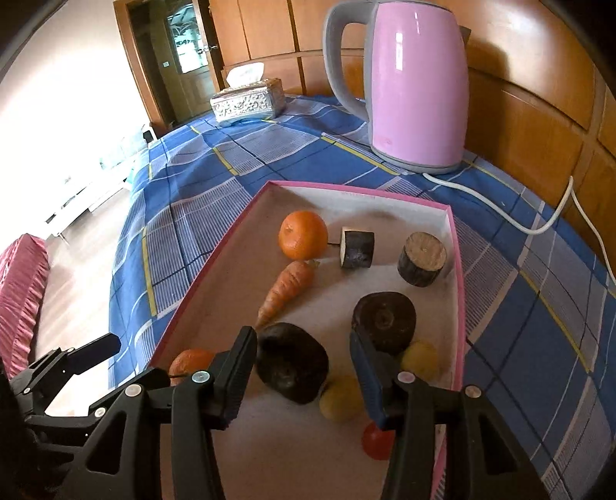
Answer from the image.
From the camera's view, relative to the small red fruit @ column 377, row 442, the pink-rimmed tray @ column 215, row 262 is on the left.
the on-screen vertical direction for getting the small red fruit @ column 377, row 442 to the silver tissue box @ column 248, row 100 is up
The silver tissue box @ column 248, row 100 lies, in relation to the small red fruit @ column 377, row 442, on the left side of it in the image.
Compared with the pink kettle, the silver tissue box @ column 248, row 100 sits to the left in the photo.
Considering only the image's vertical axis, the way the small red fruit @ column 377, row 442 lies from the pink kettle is down.
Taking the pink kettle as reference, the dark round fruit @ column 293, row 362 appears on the left side in the photo.
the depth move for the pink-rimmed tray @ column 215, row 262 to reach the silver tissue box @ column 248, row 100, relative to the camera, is farther
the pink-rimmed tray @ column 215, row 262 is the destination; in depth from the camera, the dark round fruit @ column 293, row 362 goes farther
